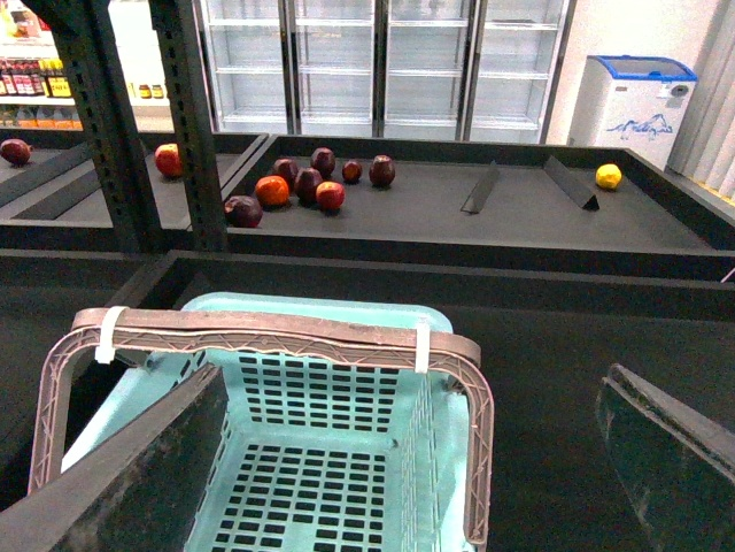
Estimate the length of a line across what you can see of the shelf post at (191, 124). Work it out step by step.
True size ~ 5.7 cm
Endpoints: (175, 127), (210, 122)
Apparent size = sqrt((210 - 175)**2 + (127 - 122)**2) = 35 px
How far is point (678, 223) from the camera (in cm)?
116.3
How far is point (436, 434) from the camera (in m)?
0.393
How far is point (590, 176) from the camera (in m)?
1.450
